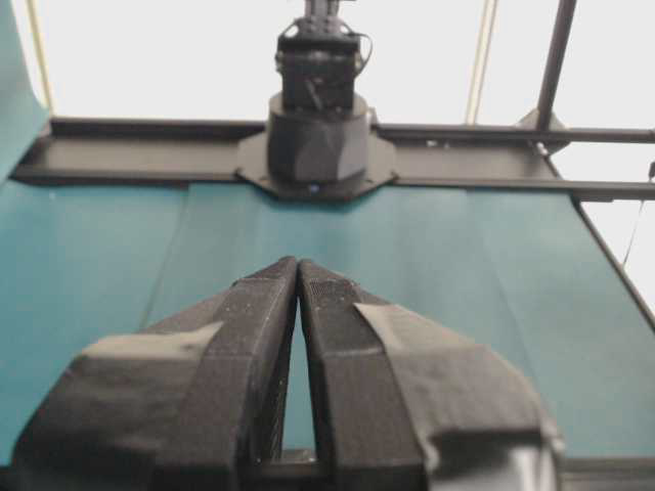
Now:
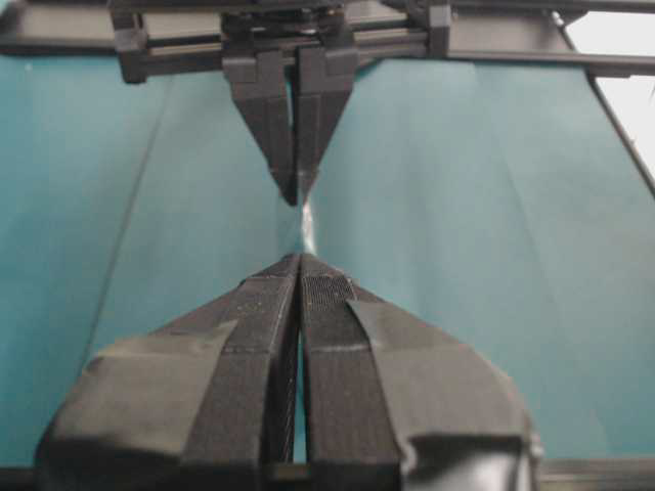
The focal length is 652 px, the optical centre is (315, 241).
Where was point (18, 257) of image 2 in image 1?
[33, 369]
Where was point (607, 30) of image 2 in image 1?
[589, 158]
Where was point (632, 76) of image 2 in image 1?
[615, 200]
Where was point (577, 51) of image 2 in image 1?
[562, 178]
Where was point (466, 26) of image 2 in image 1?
[457, 156]
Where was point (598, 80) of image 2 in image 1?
[582, 204]
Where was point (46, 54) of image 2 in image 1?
[68, 183]
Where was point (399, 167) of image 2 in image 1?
[397, 284]
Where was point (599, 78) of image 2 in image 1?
[583, 202]
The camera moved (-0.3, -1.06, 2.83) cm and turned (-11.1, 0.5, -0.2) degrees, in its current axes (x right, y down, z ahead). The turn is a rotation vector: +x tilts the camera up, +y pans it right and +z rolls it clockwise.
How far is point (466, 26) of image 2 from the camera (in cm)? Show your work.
Match in image 1: (457, 156)
Lens distortion: small
Without the rotation = (457, 156) rotated by (11.1, -0.5, 0.2) degrees = (458, 23)
Parallax in x = 458 - 466 = -8 px, too small to triangulate
Depth ≈ 74.6 cm
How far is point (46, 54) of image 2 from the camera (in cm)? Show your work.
Match in image 1: (68, 183)
Lens distortion: small
Without the rotation = (68, 183) rotated by (11.1, -0.5, 0.2) degrees = (53, 50)
Parallax in x = 53 - 46 = 7 px, too small to triangulate
Depth ≈ 67.5 cm
